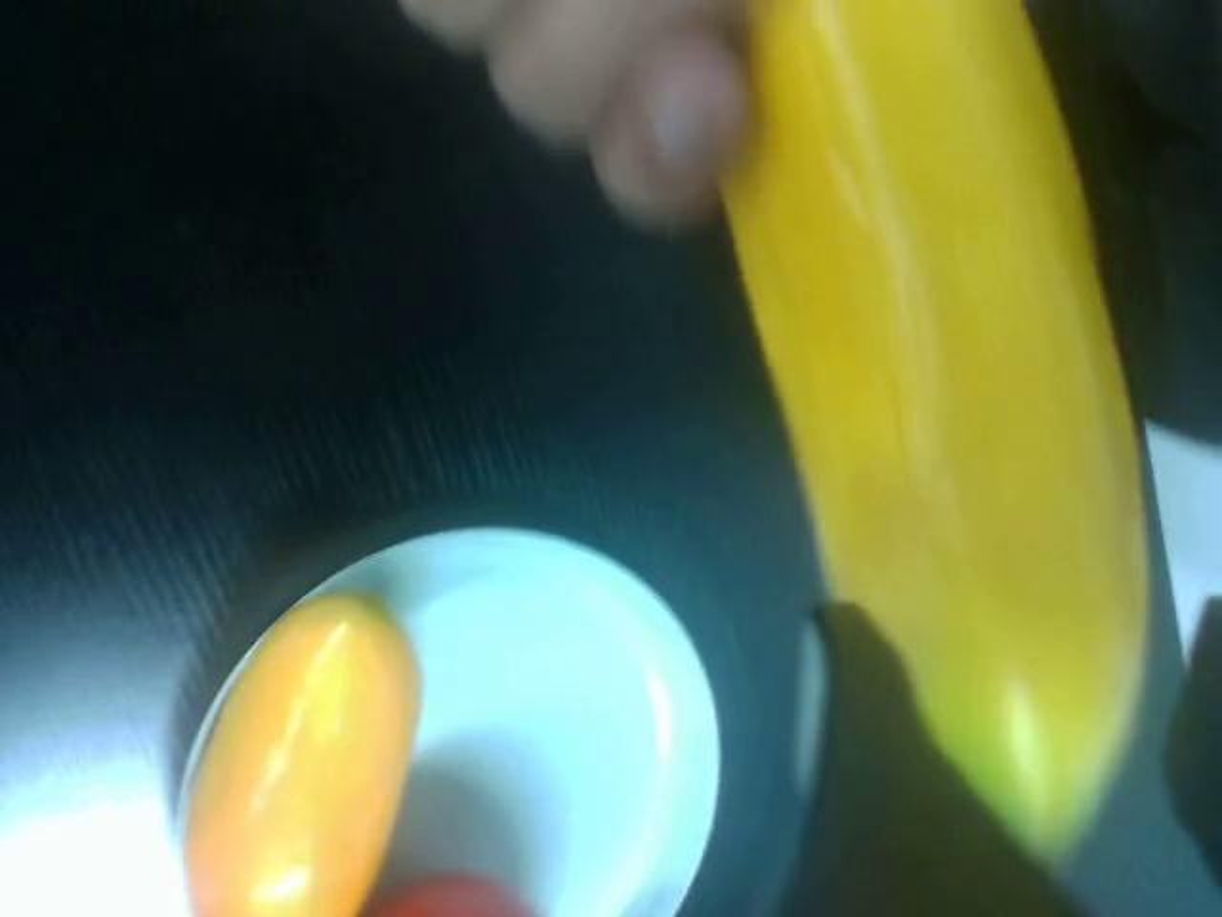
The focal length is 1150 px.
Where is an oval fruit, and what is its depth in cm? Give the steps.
Pixel: (302, 763)
Edge pixels: (209, 740), (403, 783)
Size in pixels = sqrt((403 - 209)**2 + (783 - 740)**2) = 199 px
Physical size ~ 5.8 cm
Distance from the camera = focal length * physical size / size in pixels = 1150 * 5.8 / 199 = 33.5 cm
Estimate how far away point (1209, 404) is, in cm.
54.0
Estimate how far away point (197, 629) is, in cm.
35.9
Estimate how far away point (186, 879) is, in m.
0.34
